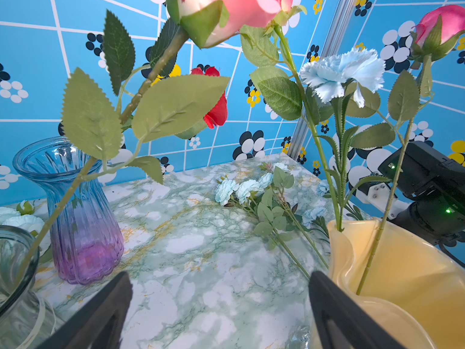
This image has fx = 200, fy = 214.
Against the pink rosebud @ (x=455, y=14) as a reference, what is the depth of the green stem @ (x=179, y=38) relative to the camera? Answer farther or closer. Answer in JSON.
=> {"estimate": "closer"}
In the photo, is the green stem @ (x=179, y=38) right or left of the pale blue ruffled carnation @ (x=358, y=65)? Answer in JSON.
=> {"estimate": "left"}
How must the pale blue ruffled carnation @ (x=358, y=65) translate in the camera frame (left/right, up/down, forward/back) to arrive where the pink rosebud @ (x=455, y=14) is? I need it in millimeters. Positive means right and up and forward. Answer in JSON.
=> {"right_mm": 171, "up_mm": 93, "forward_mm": 73}
